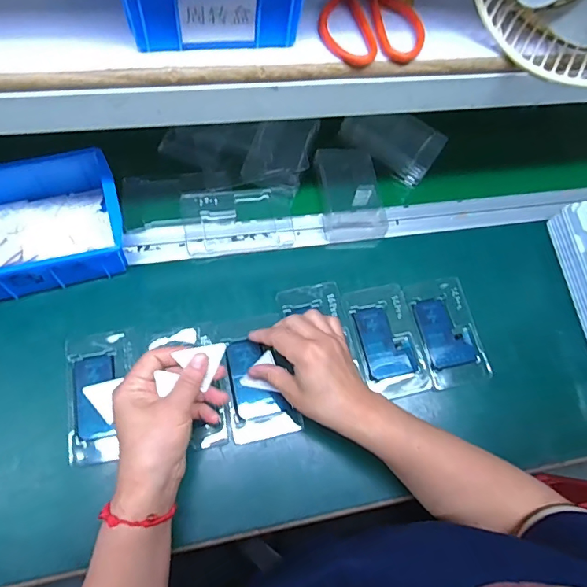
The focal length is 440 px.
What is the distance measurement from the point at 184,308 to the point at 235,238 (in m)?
0.113

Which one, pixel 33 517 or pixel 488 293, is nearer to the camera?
pixel 33 517

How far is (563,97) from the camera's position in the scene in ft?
1.457

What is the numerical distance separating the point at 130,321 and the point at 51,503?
18.7 centimetres

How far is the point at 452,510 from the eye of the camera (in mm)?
411

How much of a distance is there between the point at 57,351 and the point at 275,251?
262 millimetres

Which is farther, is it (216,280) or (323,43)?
(216,280)

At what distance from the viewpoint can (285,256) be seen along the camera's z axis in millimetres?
541

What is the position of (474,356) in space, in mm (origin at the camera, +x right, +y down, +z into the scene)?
(211, 74, 515)

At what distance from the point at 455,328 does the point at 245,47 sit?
0.373 metres

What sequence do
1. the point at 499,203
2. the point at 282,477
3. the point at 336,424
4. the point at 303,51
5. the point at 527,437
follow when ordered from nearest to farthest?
the point at 303,51
the point at 336,424
the point at 282,477
the point at 527,437
the point at 499,203

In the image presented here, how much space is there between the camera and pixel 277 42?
0.343m

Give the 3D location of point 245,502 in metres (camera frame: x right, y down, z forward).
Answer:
(-0.048, 0.206, 0.436)

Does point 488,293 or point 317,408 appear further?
point 488,293

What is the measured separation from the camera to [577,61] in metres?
0.384

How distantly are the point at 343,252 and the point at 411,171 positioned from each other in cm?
14.8

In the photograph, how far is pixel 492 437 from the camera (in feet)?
1.625

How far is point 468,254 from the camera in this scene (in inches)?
22.54

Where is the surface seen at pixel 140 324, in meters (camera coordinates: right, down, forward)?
(-0.168, 0.034, 0.486)

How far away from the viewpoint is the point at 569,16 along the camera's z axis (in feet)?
1.154

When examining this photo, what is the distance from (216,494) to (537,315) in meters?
0.440

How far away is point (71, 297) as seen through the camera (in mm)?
485

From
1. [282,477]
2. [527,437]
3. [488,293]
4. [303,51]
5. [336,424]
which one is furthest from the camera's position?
[488,293]
